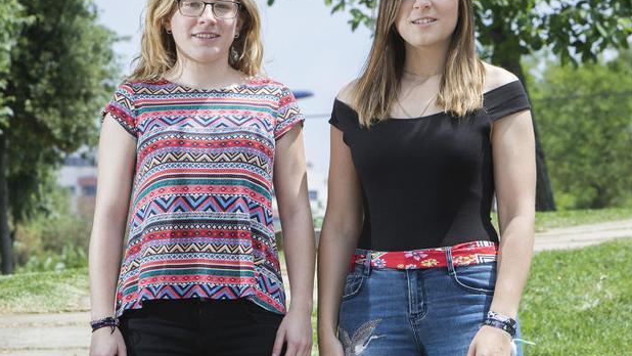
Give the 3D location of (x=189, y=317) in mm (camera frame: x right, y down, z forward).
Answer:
(-330, 365, 2797)

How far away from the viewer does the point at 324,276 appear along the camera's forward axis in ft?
9.69

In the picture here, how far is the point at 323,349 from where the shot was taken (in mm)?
2905

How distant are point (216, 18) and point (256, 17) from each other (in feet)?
0.52

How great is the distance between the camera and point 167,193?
9.28 feet

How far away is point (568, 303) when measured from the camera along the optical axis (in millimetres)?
8409

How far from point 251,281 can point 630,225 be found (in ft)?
40.1

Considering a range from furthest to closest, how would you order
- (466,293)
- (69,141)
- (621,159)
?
1. (621,159)
2. (69,141)
3. (466,293)

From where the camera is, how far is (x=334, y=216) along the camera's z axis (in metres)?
2.99

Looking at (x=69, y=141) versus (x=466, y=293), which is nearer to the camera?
(x=466, y=293)

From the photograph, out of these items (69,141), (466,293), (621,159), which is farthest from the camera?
(621,159)

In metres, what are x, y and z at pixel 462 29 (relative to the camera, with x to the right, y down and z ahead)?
(0.41, -0.41, 2.94)

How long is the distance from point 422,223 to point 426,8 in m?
0.60

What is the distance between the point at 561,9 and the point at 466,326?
12.0 metres

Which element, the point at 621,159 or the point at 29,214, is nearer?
the point at 29,214

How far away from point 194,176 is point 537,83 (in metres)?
51.1

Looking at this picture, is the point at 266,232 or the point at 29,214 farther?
the point at 29,214

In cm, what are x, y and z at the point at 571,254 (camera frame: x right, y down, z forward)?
(253, 76, 1043)

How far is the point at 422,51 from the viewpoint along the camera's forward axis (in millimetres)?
2959

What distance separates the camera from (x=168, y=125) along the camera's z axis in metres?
2.87

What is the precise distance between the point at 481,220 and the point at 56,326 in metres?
6.47

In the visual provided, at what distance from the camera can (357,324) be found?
2.83m

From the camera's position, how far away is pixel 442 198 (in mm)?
2766
